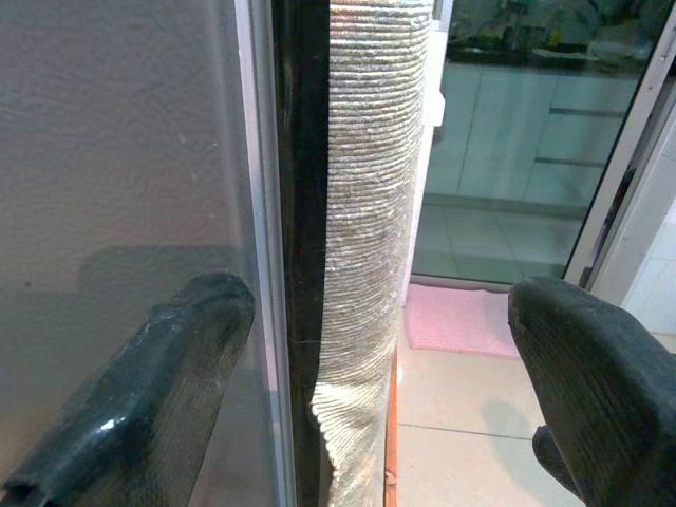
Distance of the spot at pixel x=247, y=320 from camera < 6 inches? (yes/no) Yes.
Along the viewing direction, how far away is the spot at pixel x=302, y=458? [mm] 174 millimetres.
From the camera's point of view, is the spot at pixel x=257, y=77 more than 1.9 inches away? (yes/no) Yes.
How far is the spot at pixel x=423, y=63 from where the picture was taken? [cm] 11.0 centimetres.
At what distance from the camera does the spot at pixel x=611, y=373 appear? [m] 0.065 metres.
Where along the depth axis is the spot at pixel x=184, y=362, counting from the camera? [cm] 6.7 centimetres.
